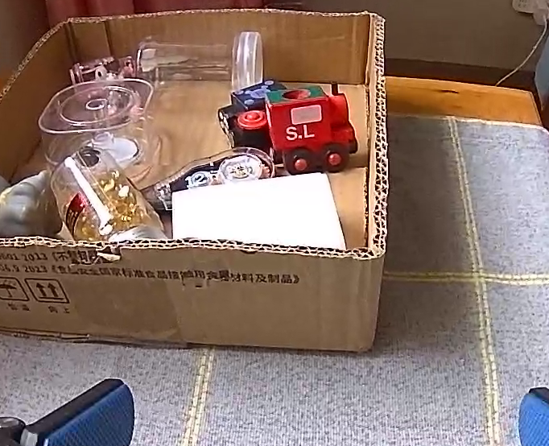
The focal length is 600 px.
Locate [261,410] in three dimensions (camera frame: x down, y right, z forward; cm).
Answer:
(9.2, -0.7, 28.6)

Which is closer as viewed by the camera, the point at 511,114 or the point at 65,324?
the point at 65,324

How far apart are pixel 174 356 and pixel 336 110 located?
6.72 inches

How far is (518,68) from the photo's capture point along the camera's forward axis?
1.404 m

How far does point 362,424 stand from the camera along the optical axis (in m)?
0.277

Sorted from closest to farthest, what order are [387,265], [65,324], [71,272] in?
1. [71,272]
2. [65,324]
3. [387,265]

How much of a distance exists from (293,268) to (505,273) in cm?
15.4

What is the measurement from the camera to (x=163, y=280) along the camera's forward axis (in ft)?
0.886

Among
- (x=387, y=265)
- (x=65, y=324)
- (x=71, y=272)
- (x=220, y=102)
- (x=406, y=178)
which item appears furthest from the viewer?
(x=220, y=102)

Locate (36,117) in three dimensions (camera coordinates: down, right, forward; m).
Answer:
(-0.078, -0.177, 0.417)

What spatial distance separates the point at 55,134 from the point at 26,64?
90mm

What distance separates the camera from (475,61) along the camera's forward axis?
1.422 meters

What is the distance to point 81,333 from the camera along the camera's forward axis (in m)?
0.312

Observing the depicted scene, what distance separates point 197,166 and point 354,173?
9.9 cm

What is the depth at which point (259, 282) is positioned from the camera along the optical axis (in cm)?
26.4

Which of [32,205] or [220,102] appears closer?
[32,205]

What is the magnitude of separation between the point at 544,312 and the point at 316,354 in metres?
0.134

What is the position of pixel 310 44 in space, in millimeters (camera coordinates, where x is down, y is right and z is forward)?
(-136, 26, 444)

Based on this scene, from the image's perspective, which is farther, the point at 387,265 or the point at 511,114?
the point at 511,114

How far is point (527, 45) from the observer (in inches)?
53.26

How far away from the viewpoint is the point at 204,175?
36.2cm

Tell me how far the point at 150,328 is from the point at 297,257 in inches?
3.74

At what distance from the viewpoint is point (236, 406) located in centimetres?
28.7
